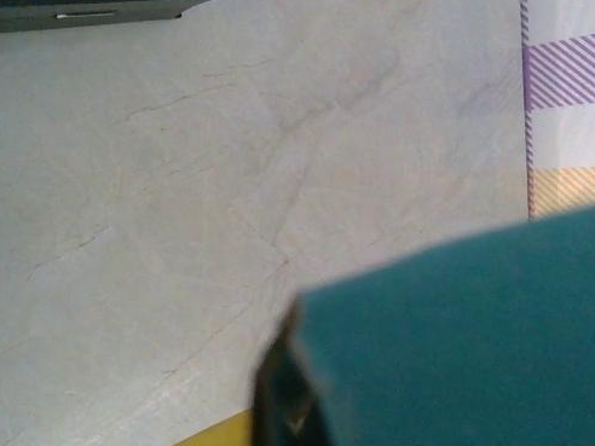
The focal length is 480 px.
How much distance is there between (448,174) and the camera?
1.521 ft

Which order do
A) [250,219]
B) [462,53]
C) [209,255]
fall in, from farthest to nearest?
[462,53] → [250,219] → [209,255]

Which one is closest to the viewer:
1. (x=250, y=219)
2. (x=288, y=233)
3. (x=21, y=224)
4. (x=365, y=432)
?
(x=365, y=432)

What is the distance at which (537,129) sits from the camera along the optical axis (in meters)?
0.695

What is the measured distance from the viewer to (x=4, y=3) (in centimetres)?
14.5

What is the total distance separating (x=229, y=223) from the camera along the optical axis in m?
0.263

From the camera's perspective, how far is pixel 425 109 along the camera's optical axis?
42.4 centimetres

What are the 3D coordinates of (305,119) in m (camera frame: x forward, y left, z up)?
(0.306, -0.005, 0.066)

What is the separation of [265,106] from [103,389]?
0.173 m

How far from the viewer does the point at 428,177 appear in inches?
17.06

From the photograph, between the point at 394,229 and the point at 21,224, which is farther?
the point at 394,229

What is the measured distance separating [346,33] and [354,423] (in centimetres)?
30.7

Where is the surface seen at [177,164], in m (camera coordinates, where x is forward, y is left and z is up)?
(0.238, 0.059, 0.029)

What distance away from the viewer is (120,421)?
21.9 cm

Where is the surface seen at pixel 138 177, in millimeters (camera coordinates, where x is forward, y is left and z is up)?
(222, 73, 21)

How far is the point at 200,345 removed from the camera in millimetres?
251

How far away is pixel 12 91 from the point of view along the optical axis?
18.3cm

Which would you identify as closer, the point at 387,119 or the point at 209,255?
the point at 209,255

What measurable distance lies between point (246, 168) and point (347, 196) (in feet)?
0.322

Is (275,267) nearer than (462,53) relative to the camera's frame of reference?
Yes

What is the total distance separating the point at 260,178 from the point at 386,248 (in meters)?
0.148

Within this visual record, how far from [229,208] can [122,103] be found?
7.7 centimetres
